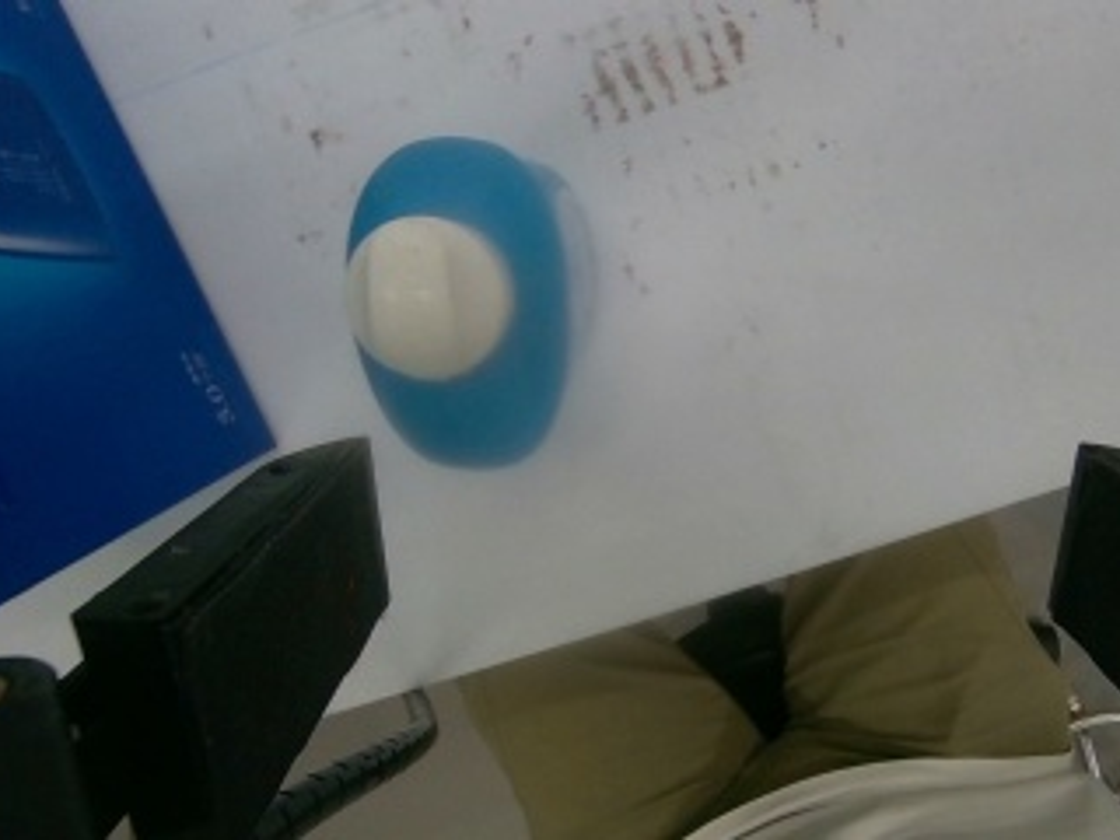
the white cap measured width (millimetres):
33
nearer item, the white cap vs the box at <75, 400>:
white cap
